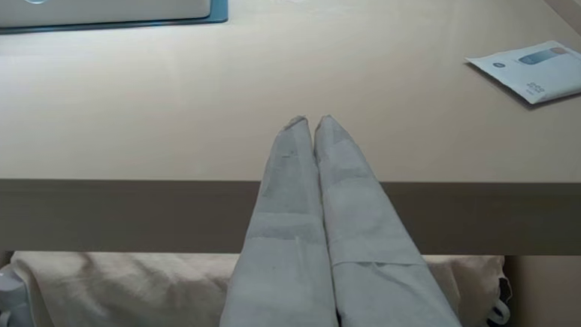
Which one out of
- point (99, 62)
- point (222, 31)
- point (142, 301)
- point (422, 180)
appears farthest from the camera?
point (142, 301)

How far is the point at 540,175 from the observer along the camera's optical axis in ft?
1.328

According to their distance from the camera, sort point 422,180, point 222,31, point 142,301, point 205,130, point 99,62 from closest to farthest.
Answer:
point 422,180, point 205,130, point 99,62, point 222,31, point 142,301

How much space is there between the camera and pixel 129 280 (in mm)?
715

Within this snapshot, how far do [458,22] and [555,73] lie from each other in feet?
0.499

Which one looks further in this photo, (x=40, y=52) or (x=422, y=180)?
(x=40, y=52)

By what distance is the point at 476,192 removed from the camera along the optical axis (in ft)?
1.326

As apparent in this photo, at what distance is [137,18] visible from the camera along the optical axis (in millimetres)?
610

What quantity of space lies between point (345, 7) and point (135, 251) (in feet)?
1.370

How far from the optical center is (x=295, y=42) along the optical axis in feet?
1.910

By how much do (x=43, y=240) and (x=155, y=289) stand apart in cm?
29.2

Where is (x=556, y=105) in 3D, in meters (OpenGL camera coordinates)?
(0.257, 0.056, -0.483)

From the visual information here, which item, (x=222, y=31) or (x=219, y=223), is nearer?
(x=219, y=223)

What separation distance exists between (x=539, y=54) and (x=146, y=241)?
461mm

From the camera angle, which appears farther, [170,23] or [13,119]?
[170,23]

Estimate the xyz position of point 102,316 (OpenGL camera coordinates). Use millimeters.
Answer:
(-282, -230, -721)

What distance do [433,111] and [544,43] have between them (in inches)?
7.90

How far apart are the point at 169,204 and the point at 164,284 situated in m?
0.341

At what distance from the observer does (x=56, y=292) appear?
2.310 ft

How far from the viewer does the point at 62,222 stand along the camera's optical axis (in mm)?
427

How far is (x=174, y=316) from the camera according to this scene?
71.9 cm

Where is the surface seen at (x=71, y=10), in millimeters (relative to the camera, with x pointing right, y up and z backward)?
(-271, 189, -594)

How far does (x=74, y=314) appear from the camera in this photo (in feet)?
2.346
